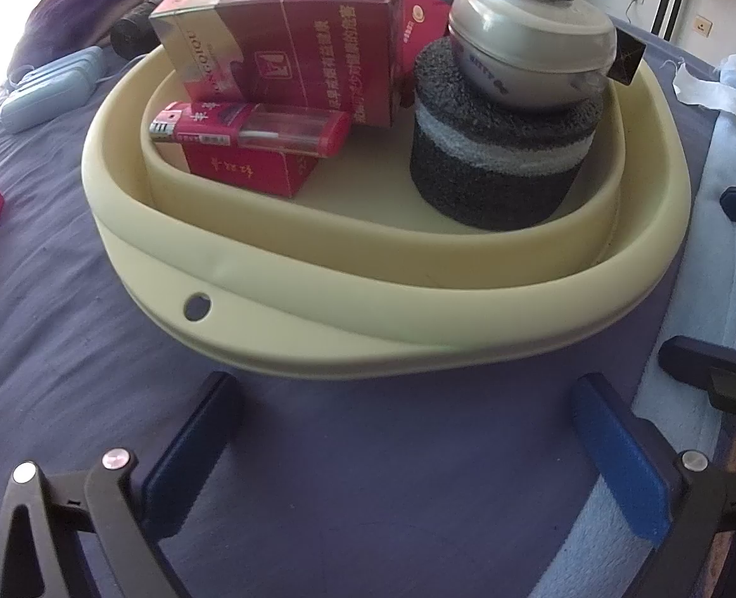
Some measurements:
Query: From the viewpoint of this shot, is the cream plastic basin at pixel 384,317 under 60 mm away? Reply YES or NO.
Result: NO
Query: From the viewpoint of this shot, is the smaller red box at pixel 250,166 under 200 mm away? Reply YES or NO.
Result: YES
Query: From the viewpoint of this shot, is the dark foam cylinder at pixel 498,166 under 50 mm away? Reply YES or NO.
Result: NO
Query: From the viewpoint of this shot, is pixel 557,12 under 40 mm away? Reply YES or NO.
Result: NO
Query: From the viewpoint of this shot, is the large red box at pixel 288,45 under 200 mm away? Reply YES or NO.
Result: YES
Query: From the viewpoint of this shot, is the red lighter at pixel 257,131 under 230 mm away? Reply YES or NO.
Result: YES
